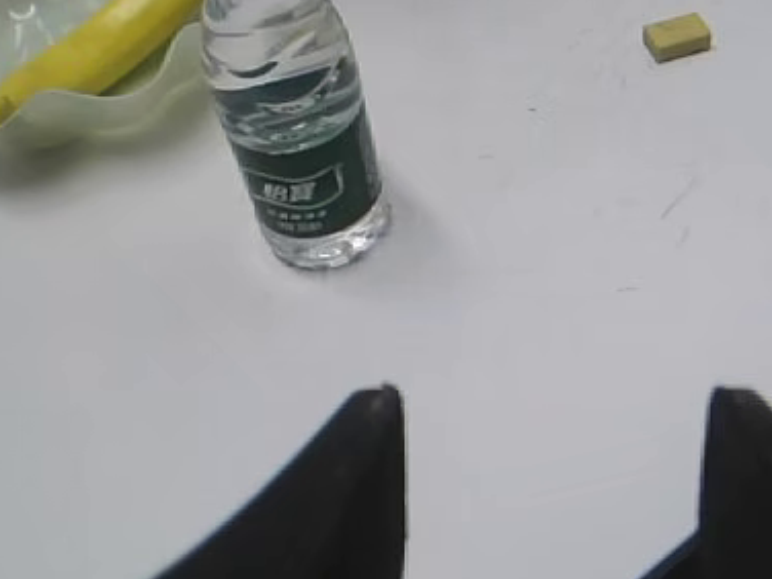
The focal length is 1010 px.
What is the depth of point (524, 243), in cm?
45.9
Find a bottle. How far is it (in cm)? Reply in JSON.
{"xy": [278, 56], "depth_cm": 36.8}
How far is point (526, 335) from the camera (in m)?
0.425
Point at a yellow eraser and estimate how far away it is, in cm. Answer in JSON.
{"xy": [672, 40], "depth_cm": 53.5}
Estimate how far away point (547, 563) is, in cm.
35.8
